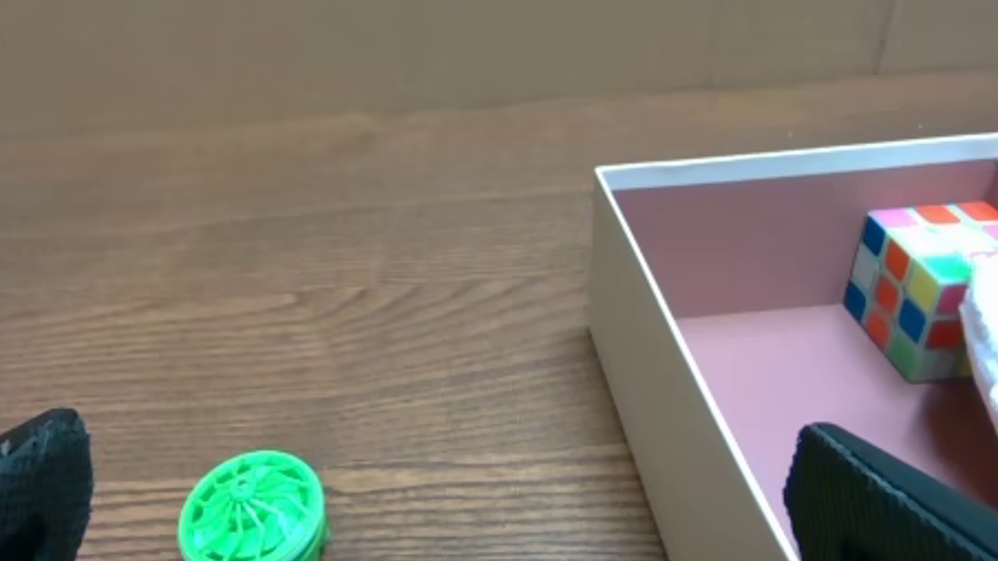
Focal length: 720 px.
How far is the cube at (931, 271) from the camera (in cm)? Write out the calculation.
True size ~ 8.1 cm
Opposite edges: (883, 352), (973, 202)
Size in pixels = sqrt((973 - 883)**2 + (352 - 202)**2) = 175 px
Depth = focal length * true size / size in pixels = 720 * 8.1 / 175 = 33.3 cm
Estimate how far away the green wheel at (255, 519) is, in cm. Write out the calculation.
True size ~ 5.3 cm
Opposite edges: (179, 519), (325, 519)
Size in pixels = 325 - 179 = 146 px
Depth = focal length * true size / size in pixels = 720 * 5.3 / 146 = 26.1 cm
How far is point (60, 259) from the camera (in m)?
0.448
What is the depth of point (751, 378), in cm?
32.4
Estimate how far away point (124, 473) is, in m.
0.302
